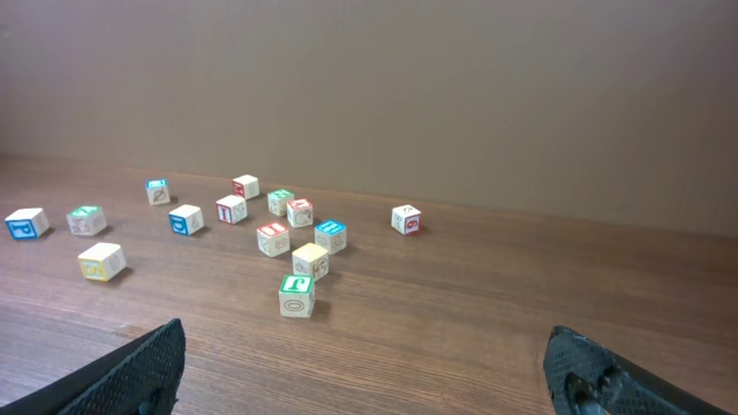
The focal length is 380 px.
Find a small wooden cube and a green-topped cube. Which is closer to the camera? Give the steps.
Small wooden cube: at (27, 224), depth ≈ 48.3 cm
Green-topped cube: at (298, 284), depth ≈ 36.5 cm
Comparison: 36.5 < 48.3
Closer to the camera: green-topped cube
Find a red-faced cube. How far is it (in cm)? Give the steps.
Location: (406, 214)
Opposite edges: (405, 234), (407, 206)
Span in pixels = √((407 - 405)² + (234 - 206)²) = 28 px
Actual span ≈ 4.0 cm
Depth = focal length · actual span / span in pixels = 380 · 4.0 / 28 = 54.3 cm
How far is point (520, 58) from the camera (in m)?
0.512
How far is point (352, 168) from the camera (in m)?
0.642
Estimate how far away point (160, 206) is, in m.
0.583
